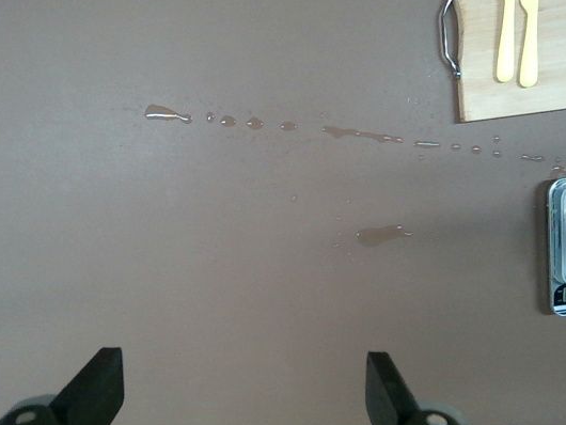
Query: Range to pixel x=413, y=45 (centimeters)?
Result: The camera is 56.6 centimeters from pixel x=413, y=45.
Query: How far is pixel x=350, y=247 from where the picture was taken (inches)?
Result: The depth is 23.9 inches.
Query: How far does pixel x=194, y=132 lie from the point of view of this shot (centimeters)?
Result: Roughly 57.3 centimeters.
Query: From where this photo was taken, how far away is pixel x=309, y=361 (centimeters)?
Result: 63.1 centimeters.
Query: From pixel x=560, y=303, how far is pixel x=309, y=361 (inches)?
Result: Roughly 14.8 inches.
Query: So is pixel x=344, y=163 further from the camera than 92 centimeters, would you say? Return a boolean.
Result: False
